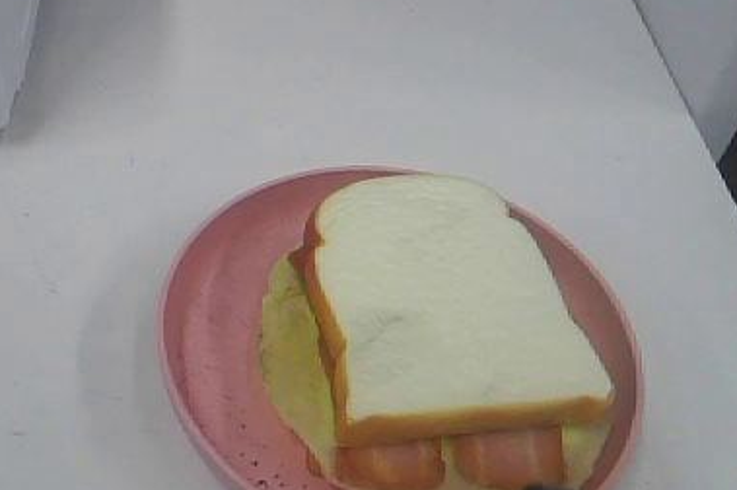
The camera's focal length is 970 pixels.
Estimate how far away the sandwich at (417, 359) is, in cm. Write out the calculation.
True size ≈ 12.7 cm
Opposite edges: (293, 428), (557, 284)
Apparent size = sqrt((557 - 293)^2 + (428 - 284)^2) = 301 px
Distance = focal length * true size / apparent size = 970 * 12.7 / 301 = 40.9 cm
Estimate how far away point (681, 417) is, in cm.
43.6
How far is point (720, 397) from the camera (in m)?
0.45
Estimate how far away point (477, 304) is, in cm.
40.1
